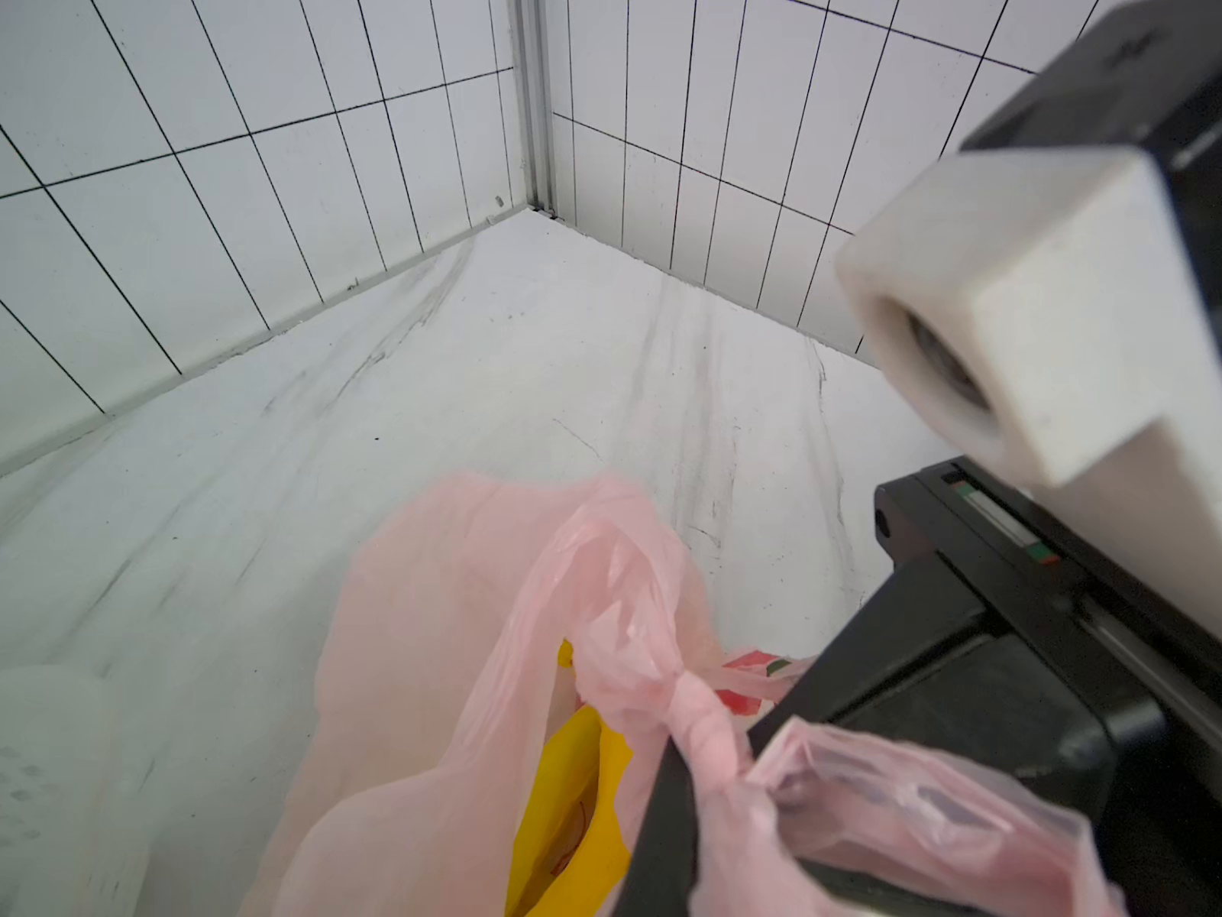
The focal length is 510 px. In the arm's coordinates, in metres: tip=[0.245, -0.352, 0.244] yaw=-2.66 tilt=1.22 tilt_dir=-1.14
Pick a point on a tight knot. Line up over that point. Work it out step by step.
Tight knot: pixel (689, 698)
Going straight down, the gripper lands at: (683, 750)
Offset right in the image ≈ 0.001 m
Offset up in the image ≈ 0.005 m
Image right, in the arm's axes = (cos(yaw), sin(yaw)) = (cos(-2.66), sin(-2.66)) = (-0.886, -0.463)
Image up, in the arm's axes = (-sin(yaw), cos(yaw)) = (0.463, -0.886)
Move = offset right × image right + offset up × image up = 0.001 × (-0.886, -0.463) + 0.005 × (0.463, -0.886) = (0.001, -0.005) m
New position = tip + move = (0.245, -0.352) + (0.001, -0.005) = (0.246, -0.357) m
Distance to move = √(0.001² + (-0.005)²) = 0.005 m
Already lined up (within 0.02 m)? 0.005 < 0.02, so yes
